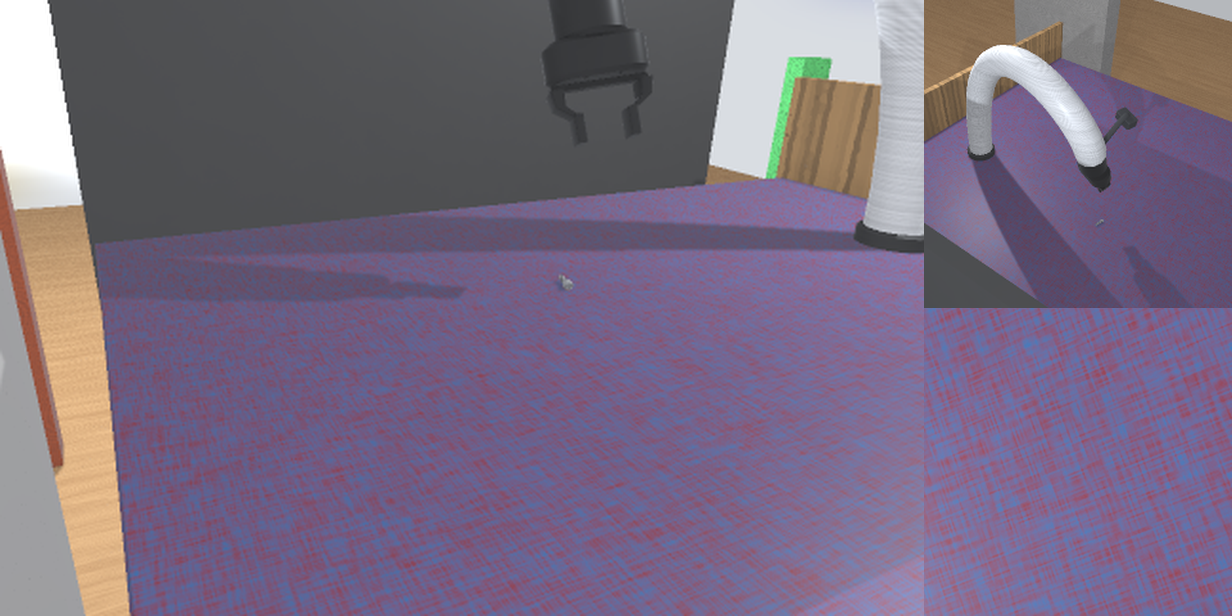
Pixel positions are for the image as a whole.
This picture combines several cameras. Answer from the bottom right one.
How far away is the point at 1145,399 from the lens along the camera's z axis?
1.106 feet

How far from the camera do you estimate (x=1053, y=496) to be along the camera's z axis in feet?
1.11

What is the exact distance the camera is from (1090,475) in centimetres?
33.6

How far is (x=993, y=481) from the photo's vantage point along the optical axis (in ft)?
1.13

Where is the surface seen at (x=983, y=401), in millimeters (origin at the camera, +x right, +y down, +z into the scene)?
(-48, -31, 349)

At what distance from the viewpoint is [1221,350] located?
33.4cm

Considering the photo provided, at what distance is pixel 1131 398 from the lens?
338mm

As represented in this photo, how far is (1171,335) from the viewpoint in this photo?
0.34 metres

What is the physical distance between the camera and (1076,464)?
33.8 cm

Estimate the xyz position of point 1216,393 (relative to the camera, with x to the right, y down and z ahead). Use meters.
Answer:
(0.066, -0.032, 0.332)

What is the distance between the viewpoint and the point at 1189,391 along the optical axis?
33.4 centimetres
